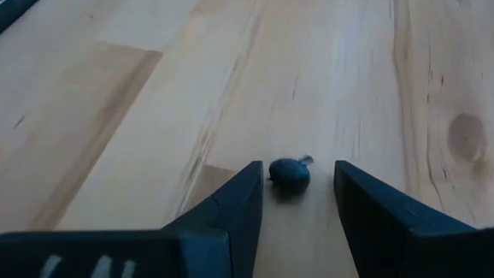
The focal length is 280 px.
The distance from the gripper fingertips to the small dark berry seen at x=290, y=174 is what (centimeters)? 0.8 centimeters
